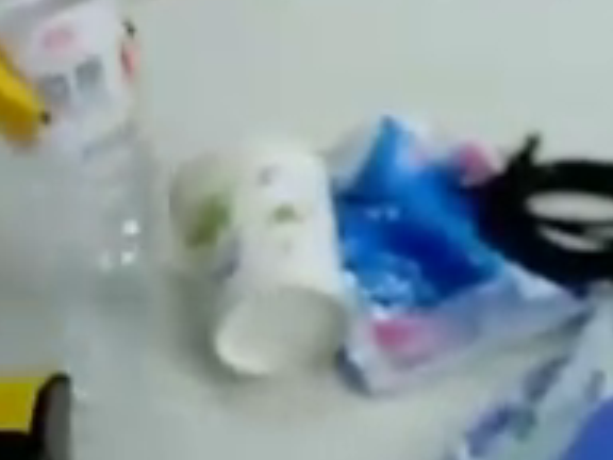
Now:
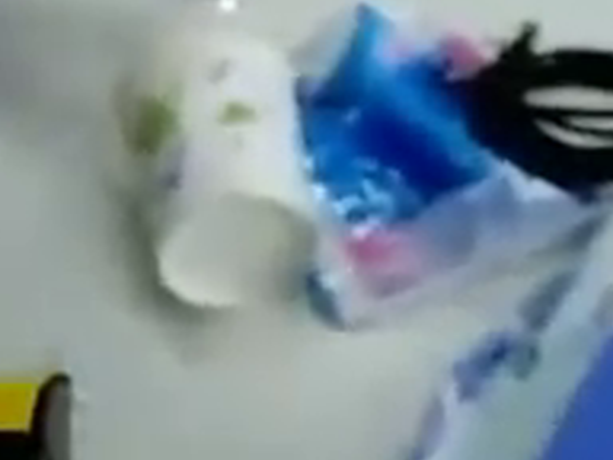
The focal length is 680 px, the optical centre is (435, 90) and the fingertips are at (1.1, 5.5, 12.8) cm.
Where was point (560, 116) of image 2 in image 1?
[559, 223]
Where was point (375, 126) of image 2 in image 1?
[398, 225]
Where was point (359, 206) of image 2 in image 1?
[384, 293]
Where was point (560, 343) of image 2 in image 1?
[554, 412]
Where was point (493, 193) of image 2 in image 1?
[501, 289]
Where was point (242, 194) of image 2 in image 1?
[292, 287]
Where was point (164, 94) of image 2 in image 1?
[218, 194]
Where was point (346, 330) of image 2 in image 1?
[372, 397]
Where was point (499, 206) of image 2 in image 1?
[505, 299]
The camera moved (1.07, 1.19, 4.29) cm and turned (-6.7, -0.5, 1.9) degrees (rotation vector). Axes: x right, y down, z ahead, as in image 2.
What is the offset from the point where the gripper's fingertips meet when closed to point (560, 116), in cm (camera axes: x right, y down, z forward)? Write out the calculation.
In image 1: (559, 223)
Lens distortion: too large to triangulate
Estimated depth ≈ 26.6 cm
Right of the camera = (x - centre x) * depth / focal length = (560 - 435) * 26.6 / 680 = 4.9 cm
Down from the camera = (y - centre y) * depth / focal length = (116 - 90) * 26.6 / 680 = 1.0 cm
Offset = (right, down, depth) - fingertips = (4.9, 1.0, 26.6) - (1.1, 5.5, 12.8) = (3.8, -4.5, 13.8) cm
If I closed now, would that point be between the fingertips? no
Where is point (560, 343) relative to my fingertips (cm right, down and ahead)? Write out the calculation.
In image 1: (554, 412)
Lens distortion: too large to triangulate
Estimated depth ≈ 19.3 cm
Right of the camera ≈ 3.8 cm
Down from the camera ≈ 7.6 cm
Offset = (right, down, depth) - fingertips = (3.8, 7.6, 19.3) - (1.1, 5.5, 12.8) = (2.7, 2.1, 6.5) cm
If I closed now, would that point be between the fingertips? no
